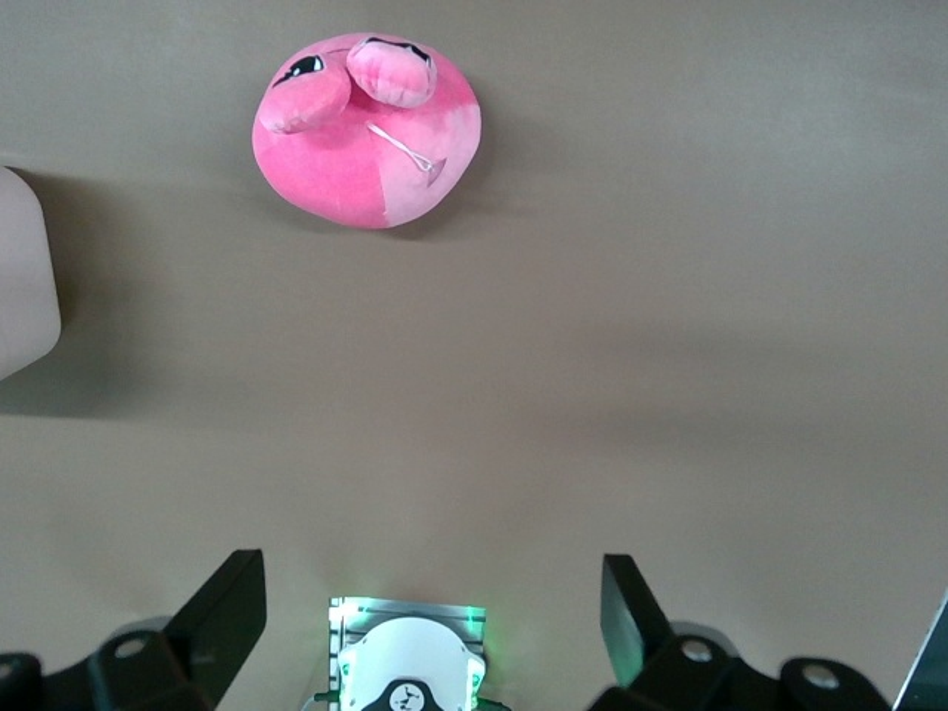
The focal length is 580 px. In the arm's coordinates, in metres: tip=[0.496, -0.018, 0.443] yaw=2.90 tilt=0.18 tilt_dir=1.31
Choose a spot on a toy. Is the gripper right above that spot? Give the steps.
Toy: at (366, 125)
Going straight down, the gripper lands at: (464, 289)
Gap right in the image ≈ -0.063 m
Gap up in the image ≈ 0.144 m
Image right, in the arm's axes = (cos(yaw), sin(yaw)) = (cos(2.90), sin(2.90)) = (-0.971, 0.239)
Image up, in the arm's axes = (-sin(yaw), cos(yaw)) = (-0.239, -0.971)
Move = gap right * image right + gap up * image up = -0.063 * (-0.971, 0.239) + 0.144 * (-0.239, -0.971) = (0.027, -0.155) m
New position = tip + move = (0.496, -0.018) + (0.027, -0.155) = (0.523, -0.173) m
Distance to move = sqrt(0.027^2 + (-0.155)^2) = 0.157 m
Lined up (within 0.02 m)? 0.157 >= 0.02, so no
